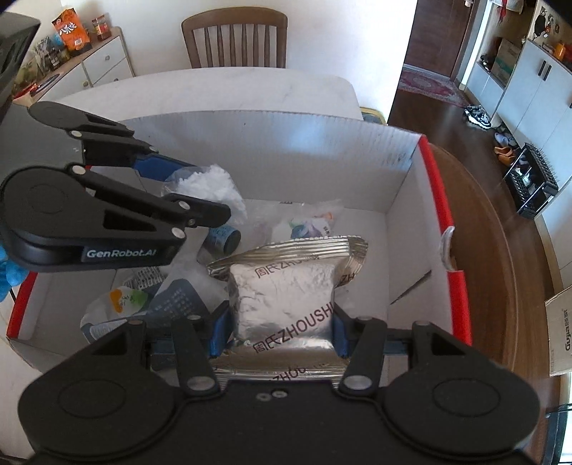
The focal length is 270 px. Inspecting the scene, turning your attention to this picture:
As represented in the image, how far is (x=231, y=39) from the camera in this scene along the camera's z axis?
2.661ft

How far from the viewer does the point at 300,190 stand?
23.8 cm

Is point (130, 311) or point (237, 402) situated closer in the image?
point (237, 402)

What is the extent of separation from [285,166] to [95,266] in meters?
0.17

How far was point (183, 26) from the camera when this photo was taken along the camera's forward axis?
2.416 ft

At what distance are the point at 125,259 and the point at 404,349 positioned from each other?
11.0 cm

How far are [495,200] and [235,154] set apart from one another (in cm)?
179.7

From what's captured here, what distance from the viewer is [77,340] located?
17.6cm

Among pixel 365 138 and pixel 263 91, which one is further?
pixel 263 91

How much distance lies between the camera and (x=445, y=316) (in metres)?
0.10

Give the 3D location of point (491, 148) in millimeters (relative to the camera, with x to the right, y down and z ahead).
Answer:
(1670, -774, 1601)

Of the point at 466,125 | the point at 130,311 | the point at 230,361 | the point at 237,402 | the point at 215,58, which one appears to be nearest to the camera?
the point at 237,402

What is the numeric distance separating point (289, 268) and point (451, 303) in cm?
7.6

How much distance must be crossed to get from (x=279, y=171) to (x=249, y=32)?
0.94 meters

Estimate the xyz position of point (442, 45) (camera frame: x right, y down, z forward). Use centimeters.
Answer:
(146.3, -188.3, 167.0)

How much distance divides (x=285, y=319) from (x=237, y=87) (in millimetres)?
344

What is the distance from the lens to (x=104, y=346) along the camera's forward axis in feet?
0.21

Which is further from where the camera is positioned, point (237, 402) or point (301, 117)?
point (301, 117)

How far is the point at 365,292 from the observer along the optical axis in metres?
0.21

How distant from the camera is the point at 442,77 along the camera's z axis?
2.04 m

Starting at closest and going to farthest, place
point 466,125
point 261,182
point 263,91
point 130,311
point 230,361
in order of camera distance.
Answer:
1. point 230,361
2. point 130,311
3. point 261,182
4. point 263,91
5. point 466,125

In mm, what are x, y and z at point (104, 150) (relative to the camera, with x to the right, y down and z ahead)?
(-122, -62, 138)

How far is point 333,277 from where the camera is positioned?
4.75 inches
